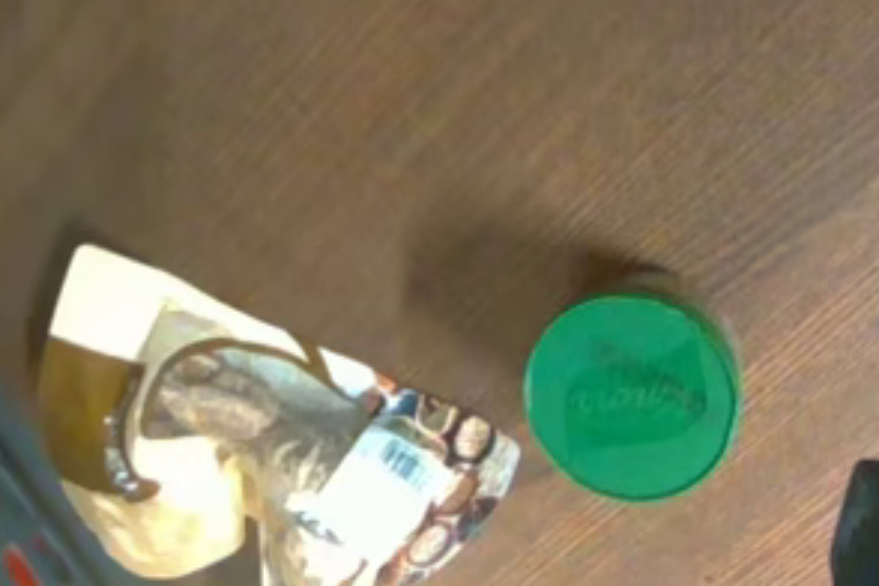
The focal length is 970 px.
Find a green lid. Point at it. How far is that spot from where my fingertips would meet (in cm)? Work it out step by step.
Where the fingertips would meet: pixel (339, 514), depth: about 9.5 cm
Green lid: pixel (632, 393), depth: about 30.6 cm
Forward = object depth - fingertip depth = 30.6 - 9.5 = 21.1 cm
Right of the fingertips: about 9.2 cm
Down from the fingertips: about 3.9 cm
Straight-line distance = sqrt(forward^2 + right^2 + down^2) = sqrt(21.1^2 + 9.2^2 + 3.9^2) = 23.3 cm
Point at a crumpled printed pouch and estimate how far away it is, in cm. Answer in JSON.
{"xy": [288, 461], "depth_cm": 39.6}
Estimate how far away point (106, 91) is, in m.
0.480
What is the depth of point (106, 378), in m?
0.441
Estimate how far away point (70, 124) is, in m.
0.488
